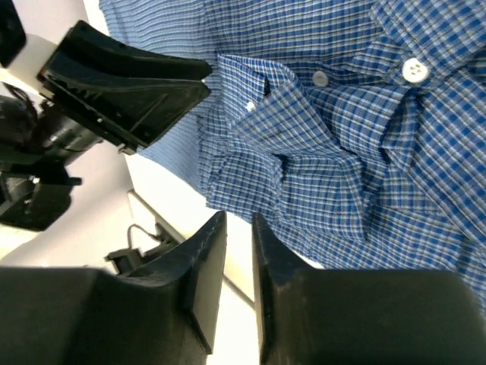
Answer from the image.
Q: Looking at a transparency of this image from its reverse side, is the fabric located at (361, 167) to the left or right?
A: left
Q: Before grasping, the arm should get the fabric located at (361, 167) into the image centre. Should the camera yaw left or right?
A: right
